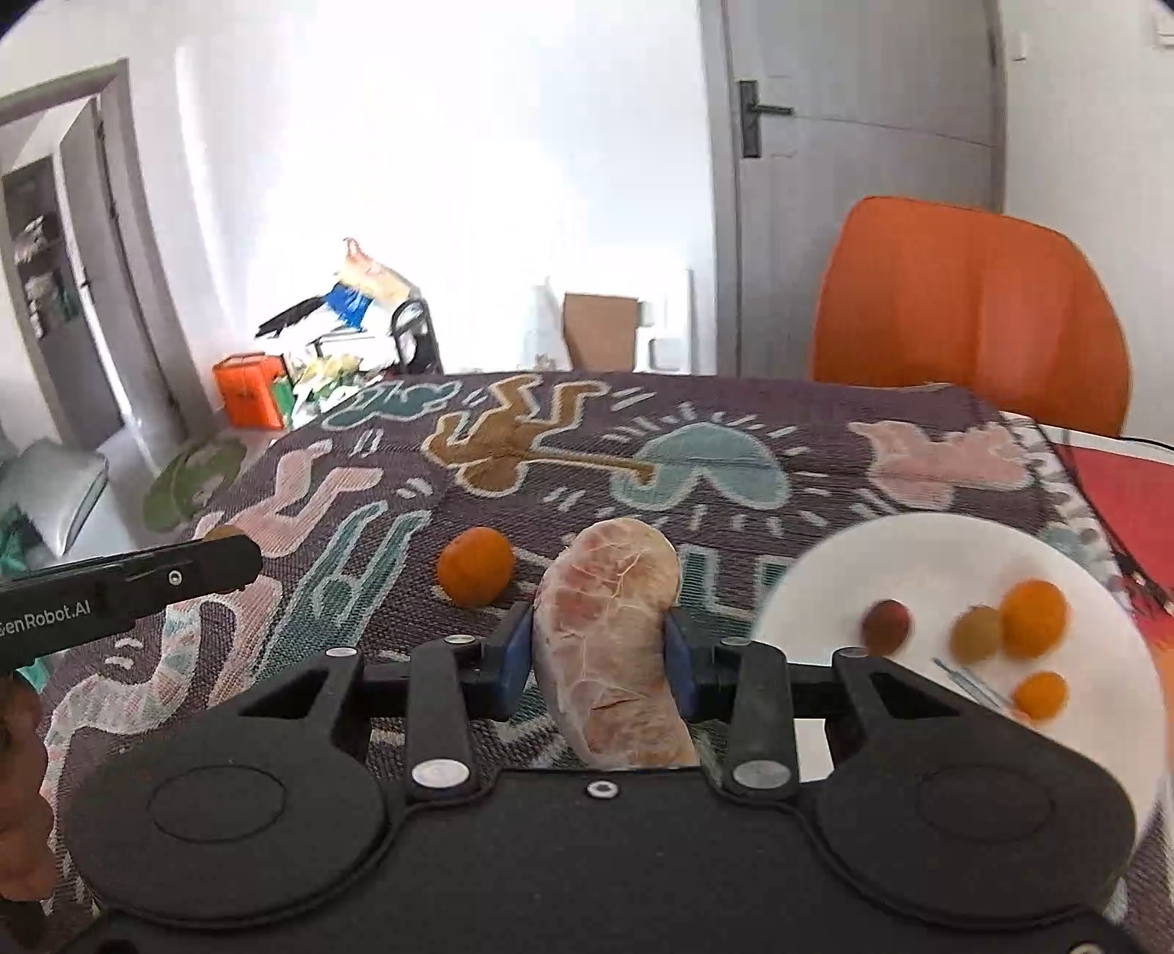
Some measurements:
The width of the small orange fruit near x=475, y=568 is 1.7 inches.
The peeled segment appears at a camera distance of 4.7 inches.
